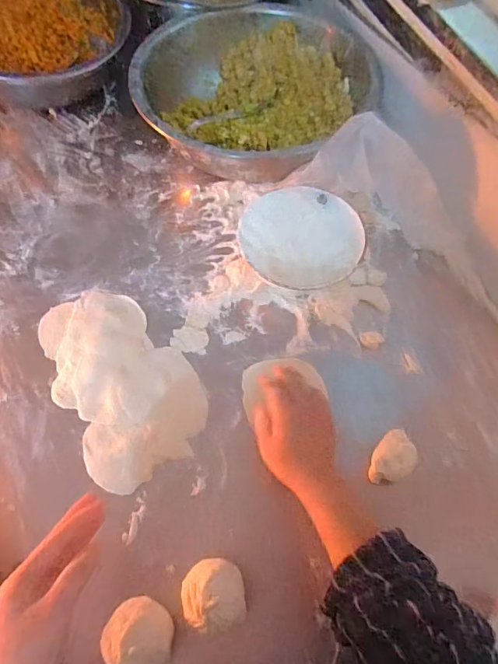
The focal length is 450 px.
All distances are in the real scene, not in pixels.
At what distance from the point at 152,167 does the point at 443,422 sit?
60.7cm

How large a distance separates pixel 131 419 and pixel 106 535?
13.1 centimetres

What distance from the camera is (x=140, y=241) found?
0.69 m

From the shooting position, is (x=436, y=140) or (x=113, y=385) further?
(x=436, y=140)

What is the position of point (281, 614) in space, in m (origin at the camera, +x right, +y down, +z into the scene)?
(0.034, 0.298, 0.469)

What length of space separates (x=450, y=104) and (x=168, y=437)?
58.8 cm

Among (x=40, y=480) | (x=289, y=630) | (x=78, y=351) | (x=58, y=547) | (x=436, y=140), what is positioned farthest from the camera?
(x=436, y=140)

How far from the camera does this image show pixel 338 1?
0.78 metres

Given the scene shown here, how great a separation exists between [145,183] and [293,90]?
0.928 feet

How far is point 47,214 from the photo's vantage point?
0.71m

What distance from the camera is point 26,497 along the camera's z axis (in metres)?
0.52

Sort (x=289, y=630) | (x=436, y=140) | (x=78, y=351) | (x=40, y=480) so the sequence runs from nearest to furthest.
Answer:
(x=289, y=630)
(x=40, y=480)
(x=78, y=351)
(x=436, y=140)

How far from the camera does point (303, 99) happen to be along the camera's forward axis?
2.338 ft

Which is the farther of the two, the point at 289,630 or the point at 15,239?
the point at 15,239

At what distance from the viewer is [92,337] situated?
0.59 m

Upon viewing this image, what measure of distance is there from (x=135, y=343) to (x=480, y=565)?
1.594ft

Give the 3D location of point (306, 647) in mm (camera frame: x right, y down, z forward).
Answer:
(59, 323, 455)

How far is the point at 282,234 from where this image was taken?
0.66 metres

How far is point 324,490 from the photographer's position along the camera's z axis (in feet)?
1.48

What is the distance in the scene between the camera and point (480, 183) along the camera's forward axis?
602 millimetres

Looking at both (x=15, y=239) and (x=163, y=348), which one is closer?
(x=163, y=348)

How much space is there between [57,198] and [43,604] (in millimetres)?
605

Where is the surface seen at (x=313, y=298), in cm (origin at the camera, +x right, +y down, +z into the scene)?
(9.2, -4.9, 63.9)
